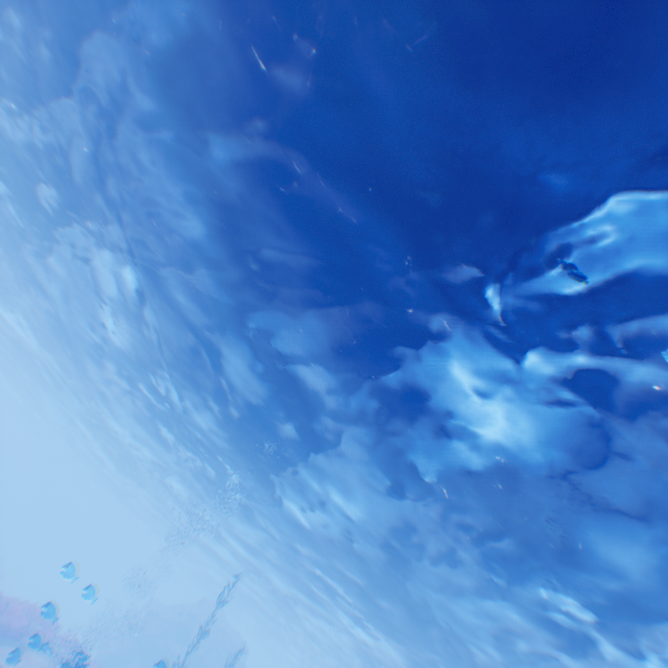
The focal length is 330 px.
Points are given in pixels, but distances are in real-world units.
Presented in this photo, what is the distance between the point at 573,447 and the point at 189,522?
38.0 meters

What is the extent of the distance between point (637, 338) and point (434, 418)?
505 centimetres

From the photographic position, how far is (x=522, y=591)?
11.8 m

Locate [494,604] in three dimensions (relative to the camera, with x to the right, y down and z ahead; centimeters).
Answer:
(633, 1071, 1320)

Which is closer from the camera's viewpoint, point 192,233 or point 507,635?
point 192,233

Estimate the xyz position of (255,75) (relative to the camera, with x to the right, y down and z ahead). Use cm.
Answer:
(-173, -566, 731)

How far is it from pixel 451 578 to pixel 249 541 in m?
18.4

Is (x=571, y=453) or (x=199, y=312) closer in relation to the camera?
(x=571, y=453)

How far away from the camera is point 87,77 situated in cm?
992

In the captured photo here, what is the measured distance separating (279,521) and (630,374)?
20.3 metres

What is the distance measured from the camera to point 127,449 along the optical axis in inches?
1266

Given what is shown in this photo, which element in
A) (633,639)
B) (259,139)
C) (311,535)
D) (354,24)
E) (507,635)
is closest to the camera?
(354,24)

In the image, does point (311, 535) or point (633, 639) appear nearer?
point (633, 639)

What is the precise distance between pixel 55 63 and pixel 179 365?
39.1ft

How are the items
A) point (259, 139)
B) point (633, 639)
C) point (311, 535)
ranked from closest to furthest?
1. point (259, 139)
2. point (633, 639)
3. point (311, 535)

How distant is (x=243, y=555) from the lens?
30.2 metres

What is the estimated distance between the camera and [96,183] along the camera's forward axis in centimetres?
1241

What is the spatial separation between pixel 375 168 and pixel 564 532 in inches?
433

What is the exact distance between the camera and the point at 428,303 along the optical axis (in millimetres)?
7973

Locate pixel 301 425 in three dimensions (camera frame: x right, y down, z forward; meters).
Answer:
(-1.35, 3.76, 13.74)

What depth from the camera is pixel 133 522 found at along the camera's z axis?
5956cm

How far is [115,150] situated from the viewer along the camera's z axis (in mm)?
10945

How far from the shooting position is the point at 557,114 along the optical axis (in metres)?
5.19
